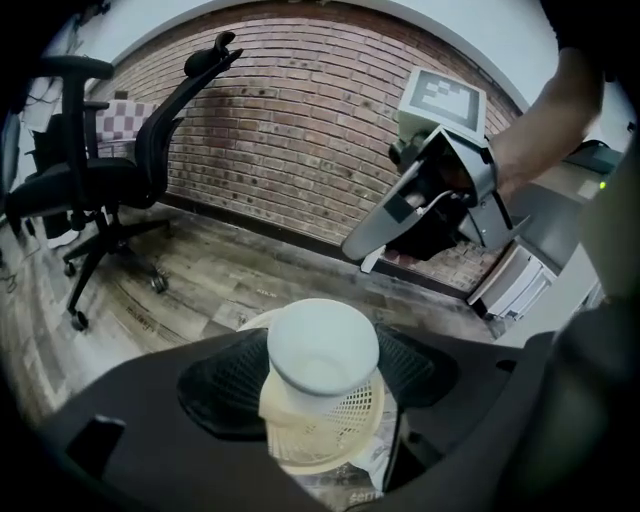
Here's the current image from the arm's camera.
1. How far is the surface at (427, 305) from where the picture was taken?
83.5 centimeters
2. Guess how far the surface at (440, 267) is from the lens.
90.7 centimeters
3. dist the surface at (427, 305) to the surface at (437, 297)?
20.9 centimeters
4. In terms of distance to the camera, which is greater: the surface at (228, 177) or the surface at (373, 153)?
The surface at (228, 177)
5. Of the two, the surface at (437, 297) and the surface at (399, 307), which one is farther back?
The surface at (437, 297)
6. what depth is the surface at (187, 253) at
58.3 centimeters
